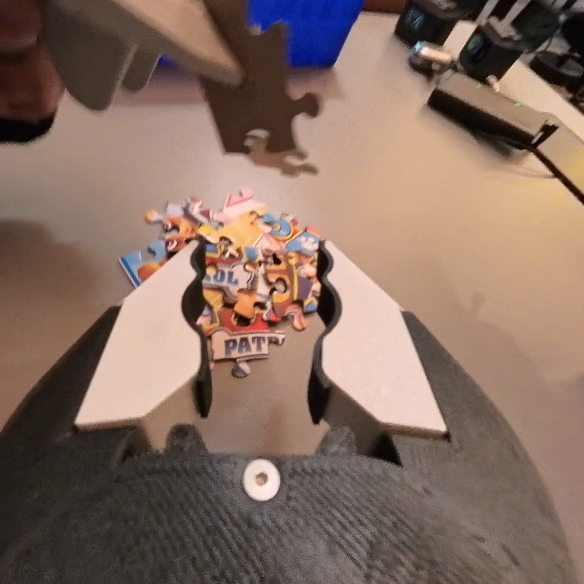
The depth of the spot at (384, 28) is 48.6 centimetres.
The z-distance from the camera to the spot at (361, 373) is 7.6 centimetres.
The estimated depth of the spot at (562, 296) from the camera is 29.9 centimetres.
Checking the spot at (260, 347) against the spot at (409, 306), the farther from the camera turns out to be the spot at (409, 306).
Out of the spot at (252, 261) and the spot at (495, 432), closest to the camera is the spot at (495, 432).
